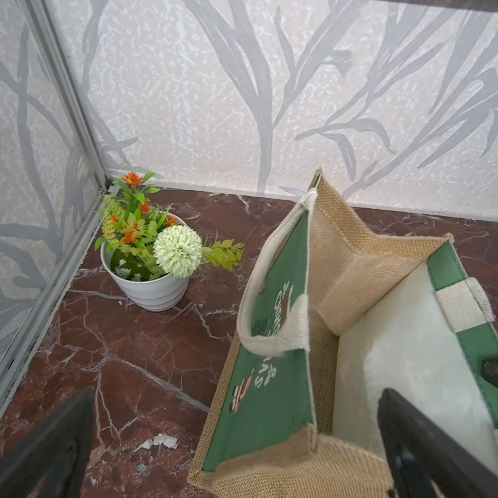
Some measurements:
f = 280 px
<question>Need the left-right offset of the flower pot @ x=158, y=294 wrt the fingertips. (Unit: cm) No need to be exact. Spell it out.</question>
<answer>Twelve centimetres left</answer>
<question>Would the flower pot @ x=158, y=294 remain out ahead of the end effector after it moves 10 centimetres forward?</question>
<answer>Yes</answer>
